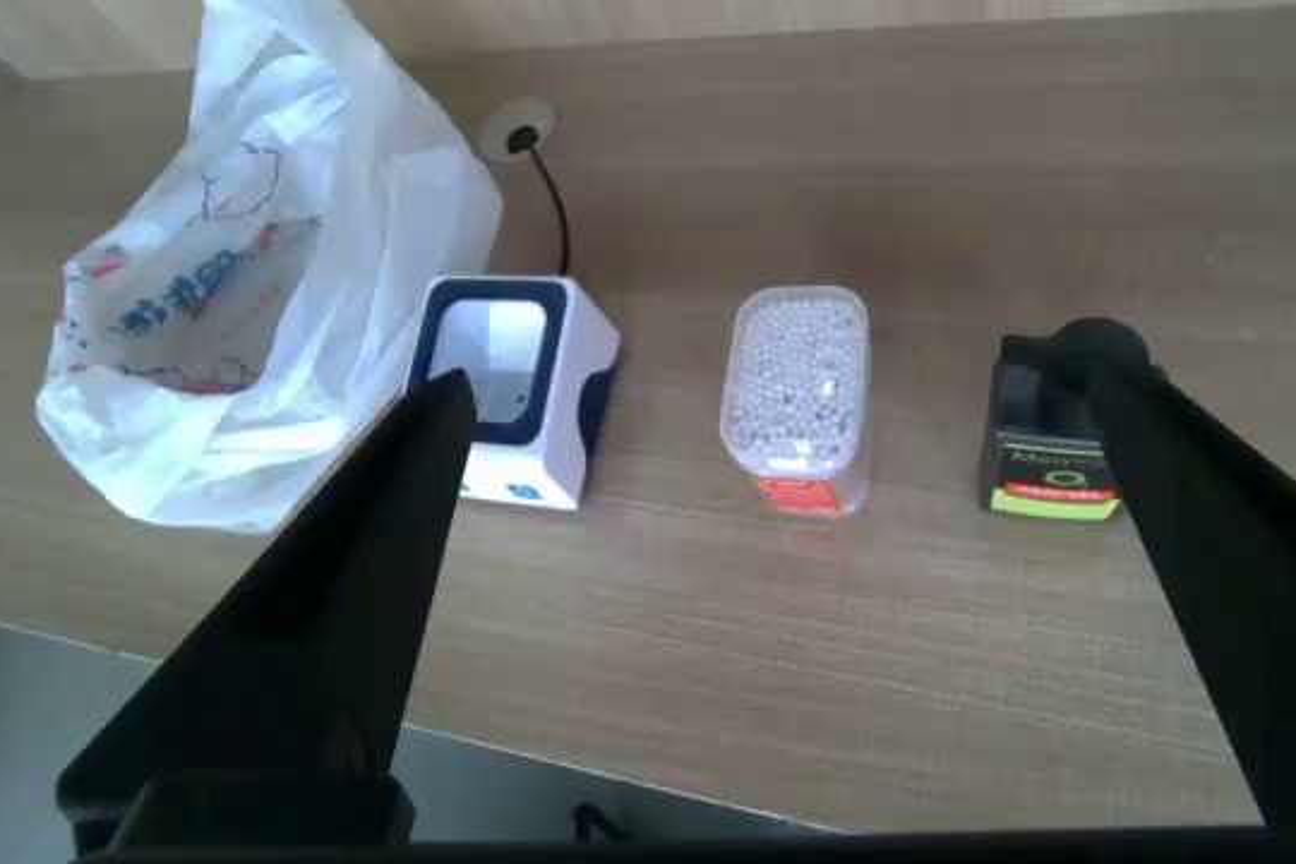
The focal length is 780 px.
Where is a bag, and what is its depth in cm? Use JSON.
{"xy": [248, 291], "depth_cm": 55.9}
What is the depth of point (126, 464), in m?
0.429
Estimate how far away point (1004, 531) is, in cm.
38.3
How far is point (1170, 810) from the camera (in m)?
0.322
